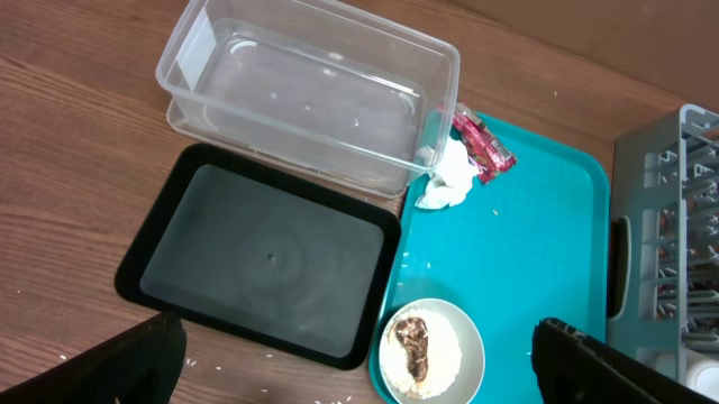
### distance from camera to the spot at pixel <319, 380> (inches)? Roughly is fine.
~16 inches

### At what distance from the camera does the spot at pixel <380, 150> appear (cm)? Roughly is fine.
~50 centimetres

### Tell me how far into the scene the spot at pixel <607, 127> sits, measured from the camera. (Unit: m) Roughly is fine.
~0.61 metres

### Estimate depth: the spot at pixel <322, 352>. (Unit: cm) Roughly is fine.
~41 centimetres

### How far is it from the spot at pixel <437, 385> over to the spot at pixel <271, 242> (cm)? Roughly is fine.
~25 centimetres

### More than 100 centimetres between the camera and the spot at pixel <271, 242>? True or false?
false

